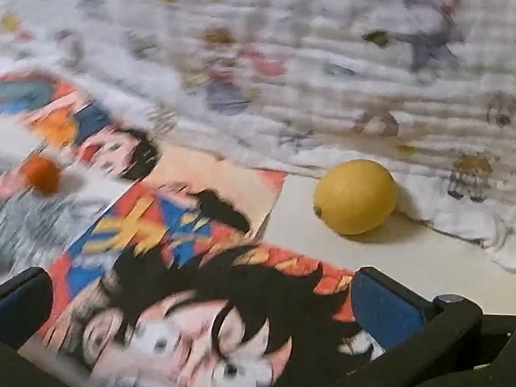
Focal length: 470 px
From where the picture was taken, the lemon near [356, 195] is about 12.3 inches away.
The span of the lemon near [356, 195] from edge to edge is 2.3 inches.
